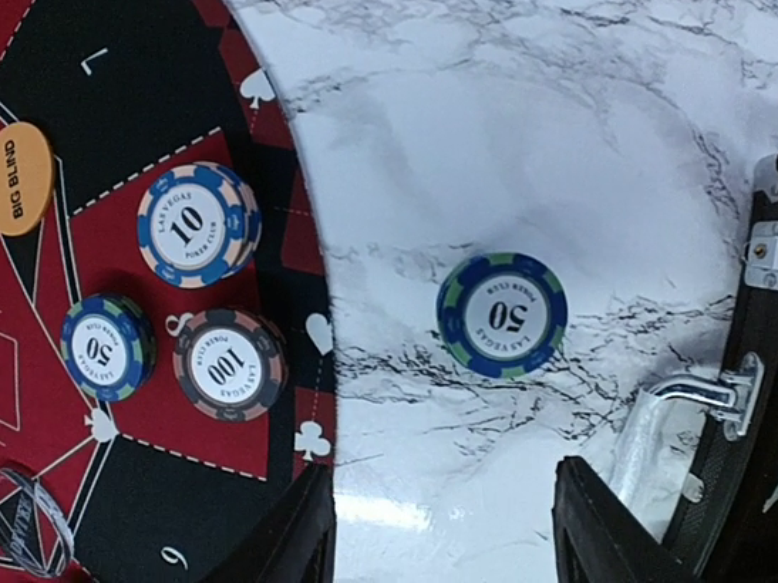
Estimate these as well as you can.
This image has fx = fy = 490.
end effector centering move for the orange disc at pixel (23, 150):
178 millimetres to the left and 54 millimetres up
